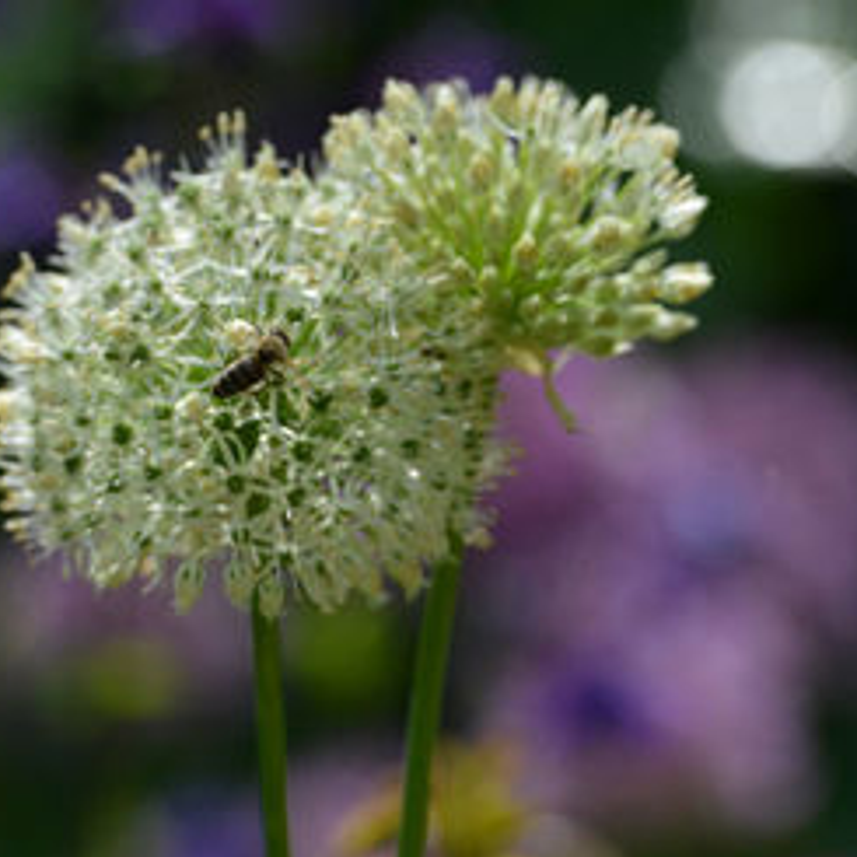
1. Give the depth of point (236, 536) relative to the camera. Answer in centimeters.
47.3
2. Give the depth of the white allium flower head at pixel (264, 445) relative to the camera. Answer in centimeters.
47.3
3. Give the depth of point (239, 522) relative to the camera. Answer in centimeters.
47.3
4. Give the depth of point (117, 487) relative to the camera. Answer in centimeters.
47.9
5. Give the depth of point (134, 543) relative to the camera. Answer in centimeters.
47.7
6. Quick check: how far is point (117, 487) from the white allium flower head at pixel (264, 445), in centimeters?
2.1
